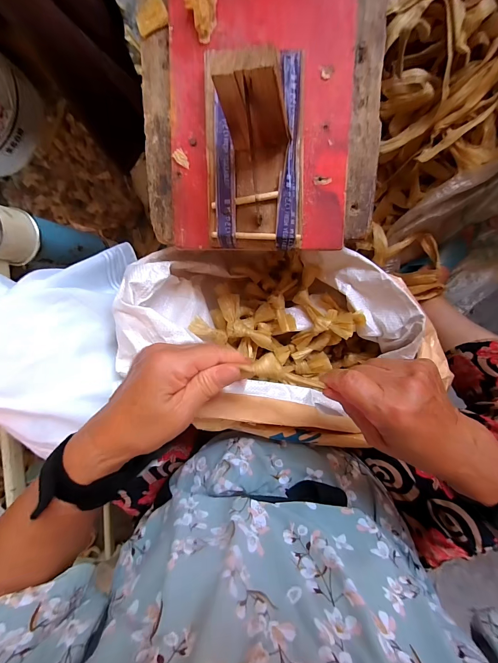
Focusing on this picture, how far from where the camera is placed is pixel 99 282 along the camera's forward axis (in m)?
0.42

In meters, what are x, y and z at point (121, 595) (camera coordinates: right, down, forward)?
(-0.106, 0.223, 0.253)

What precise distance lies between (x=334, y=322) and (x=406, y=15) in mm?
469

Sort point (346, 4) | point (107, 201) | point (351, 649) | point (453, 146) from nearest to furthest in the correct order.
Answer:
point (351, 649), point (346, 4), point (453, 146), point (107, 201)

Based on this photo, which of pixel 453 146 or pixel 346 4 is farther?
pixel 453 146

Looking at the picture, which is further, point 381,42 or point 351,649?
point 381,42

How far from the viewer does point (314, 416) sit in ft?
1.07

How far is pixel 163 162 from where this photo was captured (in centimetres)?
32.2

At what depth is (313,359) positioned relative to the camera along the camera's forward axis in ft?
1.31

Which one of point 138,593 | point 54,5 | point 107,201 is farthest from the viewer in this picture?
point 107,201

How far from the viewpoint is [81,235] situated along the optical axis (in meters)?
0.56

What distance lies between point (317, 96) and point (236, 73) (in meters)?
0.11

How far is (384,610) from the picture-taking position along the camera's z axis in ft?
0.72

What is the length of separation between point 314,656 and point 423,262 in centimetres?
64.4

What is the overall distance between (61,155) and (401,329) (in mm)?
750

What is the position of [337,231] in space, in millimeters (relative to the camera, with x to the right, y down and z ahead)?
(87, -96, 295)

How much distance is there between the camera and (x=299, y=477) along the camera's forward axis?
0.33m

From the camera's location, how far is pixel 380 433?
0.742ft

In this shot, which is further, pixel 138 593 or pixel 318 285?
pixel 318 285

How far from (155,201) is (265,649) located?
0.38 meters

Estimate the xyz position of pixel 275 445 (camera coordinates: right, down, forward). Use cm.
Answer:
(3.4, 14.0, 36.0)

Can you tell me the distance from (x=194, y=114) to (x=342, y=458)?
0.40 m

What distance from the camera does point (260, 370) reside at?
257mm
